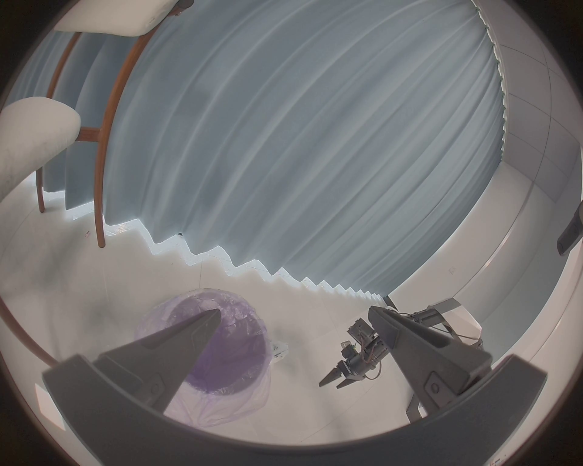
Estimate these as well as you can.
> How distant is the point at (158, 143) from the point at (212, 223) (inches)? Reply in plain English.
Somewhere around 13.2 in.
> How distant is the point at (240, 349) from the point at (257, 274) (inches)? Reply in plain English.
Somewhere around 20.6 in.
> How distant is the point at (216, 200) from the point at (383, 103) (inches)? Reply in plain English.
Somewhere around 26.2 in.
> I'm trying to tell which is farther from the camera, the point at (257, 274) or the point at (158, 143). Reply in plain English.
The point at (257, 274) lies farther out.
> distance from camera to the point at (338, 231) (inches)? Reply in plain English.
The point at (338, 231) sits about 31.4 in away.
